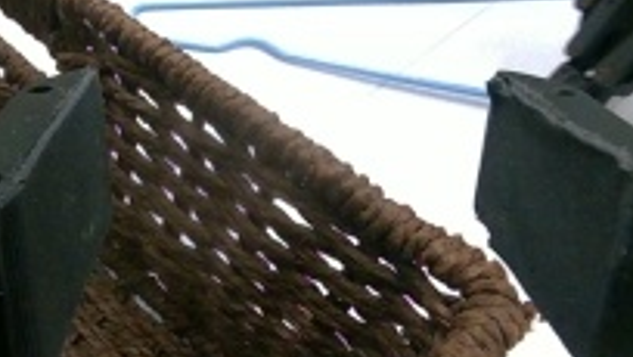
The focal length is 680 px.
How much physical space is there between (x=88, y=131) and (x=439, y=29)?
1.041ft

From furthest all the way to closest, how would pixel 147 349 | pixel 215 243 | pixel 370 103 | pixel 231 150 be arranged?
pixel 370 103 → pixel 147 349 → pixel 215 243 → pixel 231 150

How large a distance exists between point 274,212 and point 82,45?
80 mm

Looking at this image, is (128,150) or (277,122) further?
(128,150)

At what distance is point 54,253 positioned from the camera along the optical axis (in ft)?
0.281

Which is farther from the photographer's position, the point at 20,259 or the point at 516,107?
the point at 516,107

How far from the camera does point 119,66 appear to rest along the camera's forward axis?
18.5cm

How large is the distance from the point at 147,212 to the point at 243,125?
0.064 meters

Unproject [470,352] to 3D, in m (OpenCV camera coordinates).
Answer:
(0.027, 0.031, 0.122)

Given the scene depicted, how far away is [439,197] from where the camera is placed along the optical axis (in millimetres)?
306

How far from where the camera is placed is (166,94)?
178 mm

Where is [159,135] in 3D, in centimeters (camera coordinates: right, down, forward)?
(-4.5, -1.2, 18.8)

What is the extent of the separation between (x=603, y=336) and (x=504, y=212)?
0.091 ft

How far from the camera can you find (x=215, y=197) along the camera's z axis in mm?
181

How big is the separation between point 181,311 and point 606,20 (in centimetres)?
22.2

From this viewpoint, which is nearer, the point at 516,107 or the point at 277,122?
the point at 516,107

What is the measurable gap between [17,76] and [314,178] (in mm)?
142

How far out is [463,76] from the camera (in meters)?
0.366

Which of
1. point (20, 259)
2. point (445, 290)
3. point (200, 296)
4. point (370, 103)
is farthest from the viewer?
point (370, 103)

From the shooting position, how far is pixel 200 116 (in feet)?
0.564

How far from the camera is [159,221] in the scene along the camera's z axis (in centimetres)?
20.5

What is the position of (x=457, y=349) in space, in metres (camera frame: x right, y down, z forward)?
(0.024, 0.030, 0.122)

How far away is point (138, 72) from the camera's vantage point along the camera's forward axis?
0.181m
